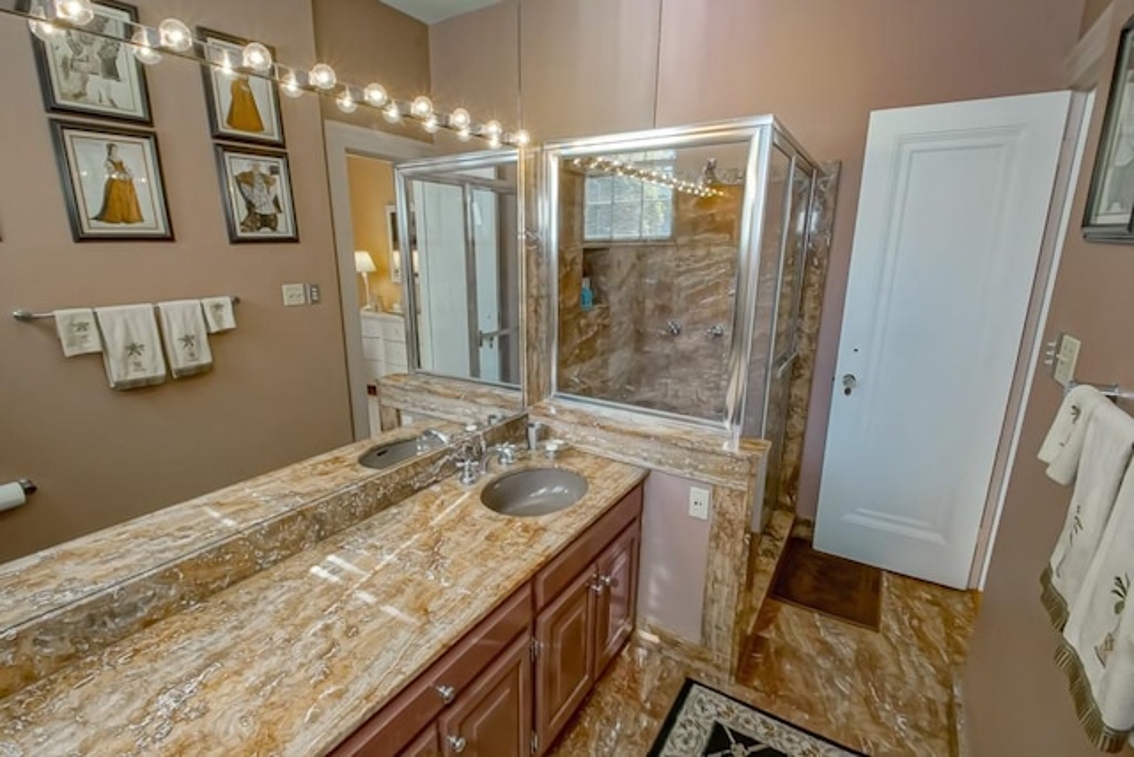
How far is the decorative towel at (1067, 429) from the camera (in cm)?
97.7
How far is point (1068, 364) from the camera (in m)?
1.233
